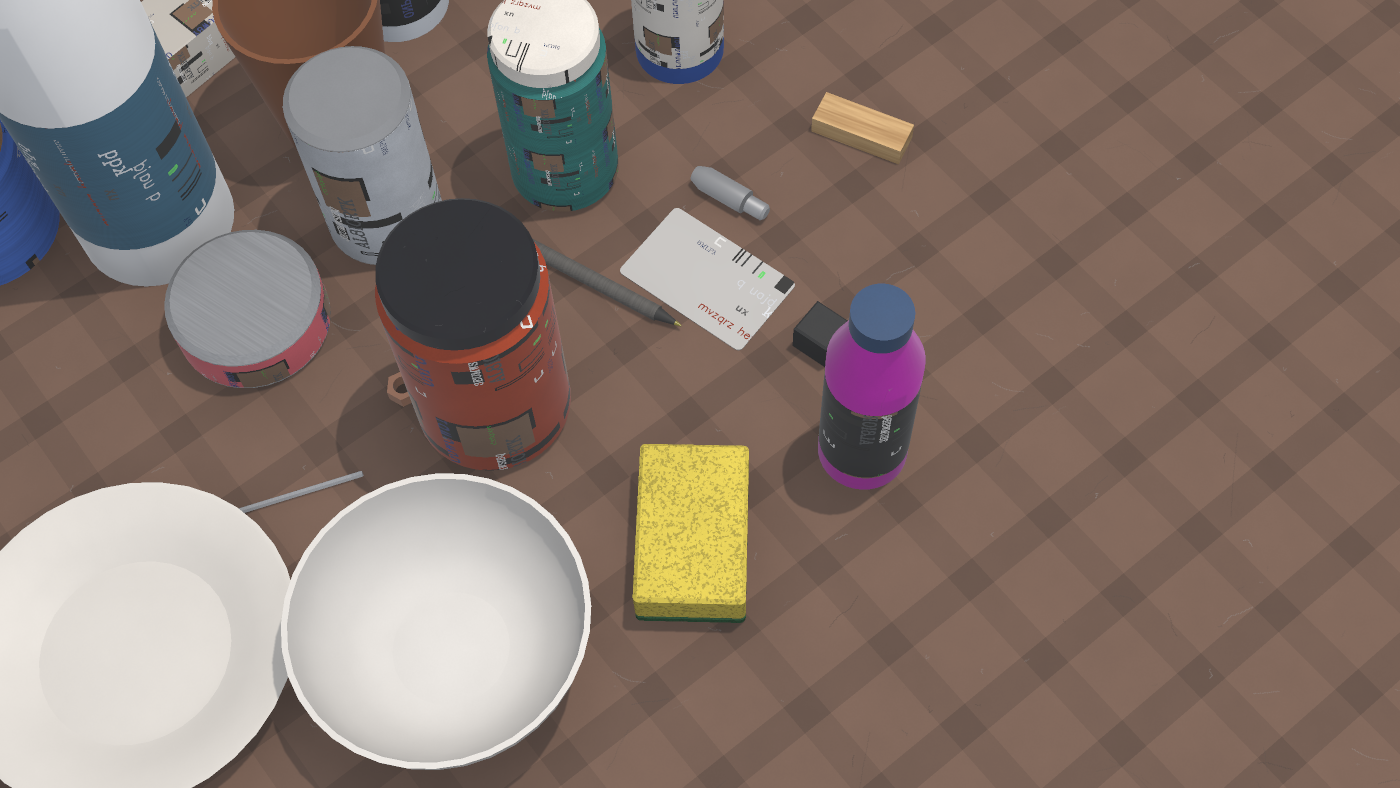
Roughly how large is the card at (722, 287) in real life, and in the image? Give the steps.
Real size ≈ 8.5 cm
Edges: (647, 238), (767, 317)
Apparent size = √((767 − 647)² + (317 − 238)²) = 144 px
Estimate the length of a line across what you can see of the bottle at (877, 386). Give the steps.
Real size ≈ 4.6 cm
Edges: (824, 380), (919, 392)
Apparent size = √((919 − 824)² + (392 − 380)²) = 96 px
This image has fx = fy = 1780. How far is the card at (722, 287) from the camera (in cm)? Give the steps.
Depth = focal length × real size / apparent size = 1780 × 8.5 / 144 = 105.1 cm
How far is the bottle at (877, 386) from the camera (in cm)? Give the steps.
Depth = focal length × real size / apparent size = 1780 × 4.6 / 96 = 85.3 cm
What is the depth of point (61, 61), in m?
0.828
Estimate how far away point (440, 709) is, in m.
0.890
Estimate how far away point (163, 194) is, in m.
0.943
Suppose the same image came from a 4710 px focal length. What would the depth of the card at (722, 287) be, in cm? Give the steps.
Depth = focal length × real size / apparent size = 4710 × 8.5 / 144 = 278.0 cm
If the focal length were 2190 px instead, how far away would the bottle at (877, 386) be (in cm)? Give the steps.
Depth = focal length × real size / apparent size = 2190 × 4.6 / 96 = 104.9 cm
